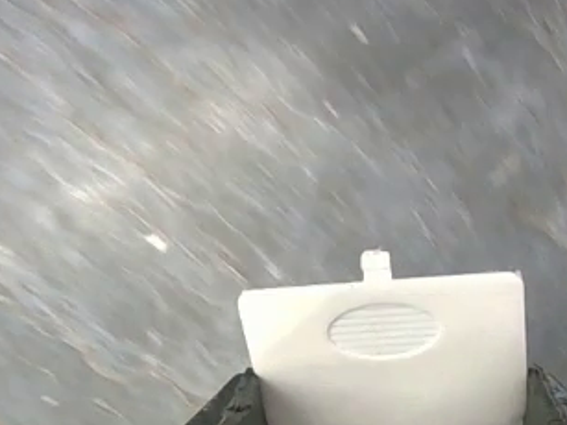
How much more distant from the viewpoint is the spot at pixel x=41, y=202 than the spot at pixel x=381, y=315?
14.9 cm
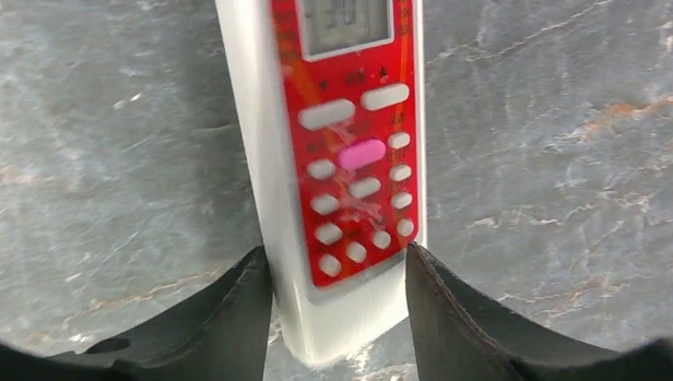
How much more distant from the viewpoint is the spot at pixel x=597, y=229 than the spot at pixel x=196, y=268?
5.7 cm
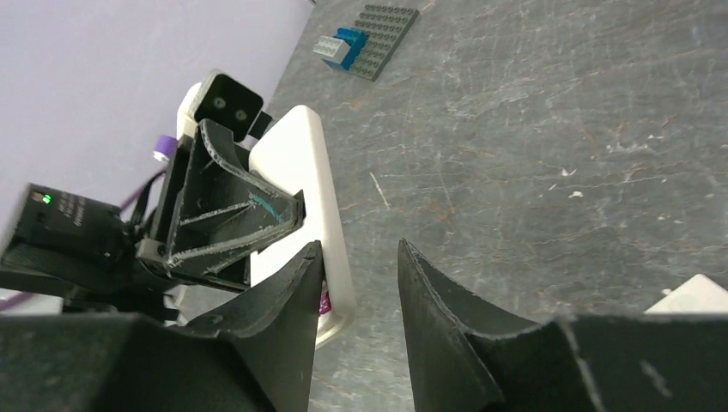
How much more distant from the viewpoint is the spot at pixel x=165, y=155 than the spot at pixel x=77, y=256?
23.2 cm
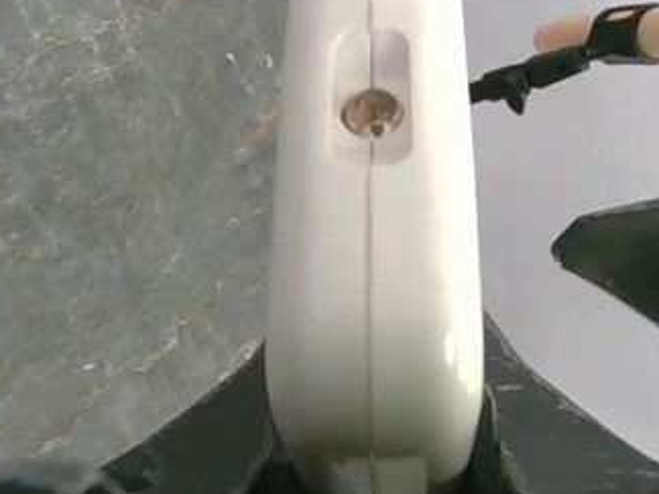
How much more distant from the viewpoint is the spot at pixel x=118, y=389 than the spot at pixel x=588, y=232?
19.6 cm
